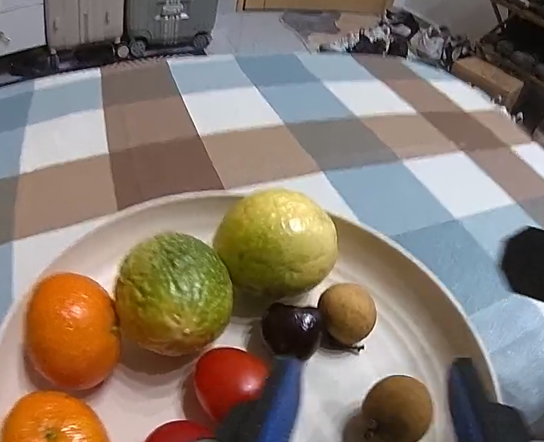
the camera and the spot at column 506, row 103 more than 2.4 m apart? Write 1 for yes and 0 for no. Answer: 0
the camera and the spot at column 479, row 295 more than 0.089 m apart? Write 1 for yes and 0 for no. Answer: 1
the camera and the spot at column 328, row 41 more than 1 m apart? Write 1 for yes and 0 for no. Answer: 1
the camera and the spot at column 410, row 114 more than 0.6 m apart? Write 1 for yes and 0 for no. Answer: 0
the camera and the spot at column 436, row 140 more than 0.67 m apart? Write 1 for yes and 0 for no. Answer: 0
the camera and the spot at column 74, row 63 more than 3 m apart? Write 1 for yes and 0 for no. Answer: 0
